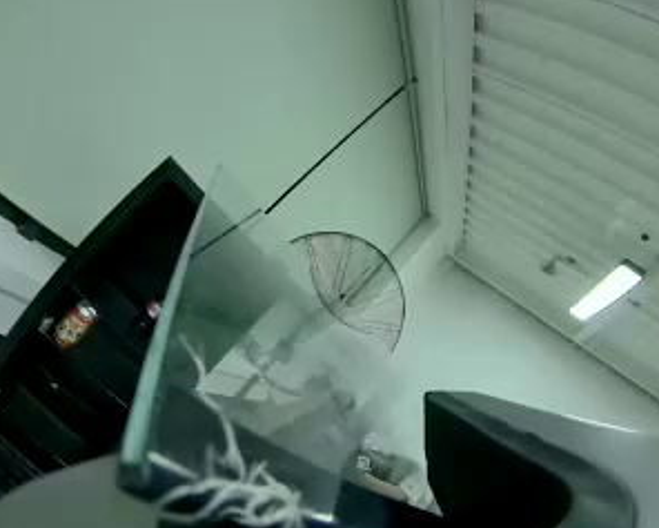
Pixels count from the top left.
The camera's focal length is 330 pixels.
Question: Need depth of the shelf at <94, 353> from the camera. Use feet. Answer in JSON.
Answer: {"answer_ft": 2.5}

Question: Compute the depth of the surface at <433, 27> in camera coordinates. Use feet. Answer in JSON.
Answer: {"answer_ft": 5.3}

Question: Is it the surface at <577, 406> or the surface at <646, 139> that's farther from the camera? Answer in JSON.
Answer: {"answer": "surface at <577, 406>"}

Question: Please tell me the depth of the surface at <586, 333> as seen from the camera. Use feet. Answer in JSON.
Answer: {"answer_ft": 10.0}

